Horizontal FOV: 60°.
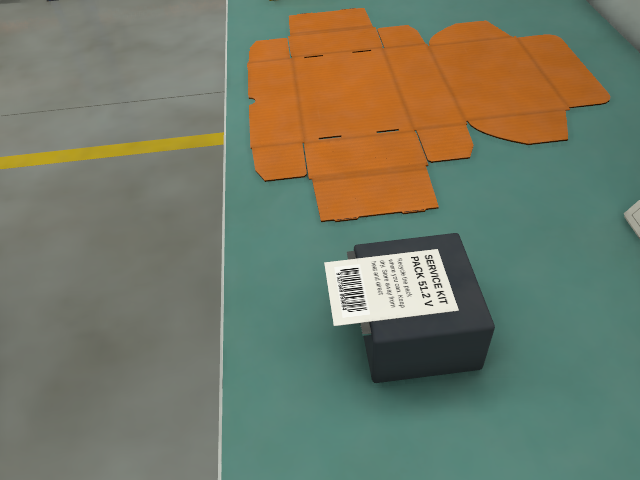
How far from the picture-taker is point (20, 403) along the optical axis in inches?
56.72

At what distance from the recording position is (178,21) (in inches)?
114.60

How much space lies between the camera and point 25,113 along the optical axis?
2.386m

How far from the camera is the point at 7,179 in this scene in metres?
2.082

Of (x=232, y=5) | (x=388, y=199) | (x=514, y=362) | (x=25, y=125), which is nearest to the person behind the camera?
(x=514, y=362)

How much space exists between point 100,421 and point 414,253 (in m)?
1.146

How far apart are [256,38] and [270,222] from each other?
1.619 feet

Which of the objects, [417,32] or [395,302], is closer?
[395,302]

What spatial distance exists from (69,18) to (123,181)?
4.996 ft

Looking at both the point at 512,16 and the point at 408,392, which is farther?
the point at 512,16

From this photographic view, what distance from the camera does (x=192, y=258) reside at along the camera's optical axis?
1.755 m

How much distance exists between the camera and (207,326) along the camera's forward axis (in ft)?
5.162

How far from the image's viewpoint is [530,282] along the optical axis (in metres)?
0.616

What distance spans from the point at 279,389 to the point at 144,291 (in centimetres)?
123.1

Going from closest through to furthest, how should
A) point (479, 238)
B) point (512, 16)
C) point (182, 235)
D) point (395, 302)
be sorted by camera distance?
point (395, 302) → point (479, 238) → point (512, 16) → point (182, 235)

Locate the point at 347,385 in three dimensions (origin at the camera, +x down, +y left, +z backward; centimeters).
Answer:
(14.2, -2.7, -54.3)

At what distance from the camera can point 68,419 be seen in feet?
4.601

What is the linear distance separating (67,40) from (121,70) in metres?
0.488

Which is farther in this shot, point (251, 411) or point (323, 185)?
point (323, 185)

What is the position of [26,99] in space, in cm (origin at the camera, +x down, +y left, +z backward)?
(-62.1, 129.8, -246.4)

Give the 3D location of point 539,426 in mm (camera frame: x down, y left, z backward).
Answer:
(169, -198, -504)

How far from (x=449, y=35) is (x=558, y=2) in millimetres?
254

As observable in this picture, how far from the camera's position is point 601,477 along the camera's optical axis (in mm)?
471
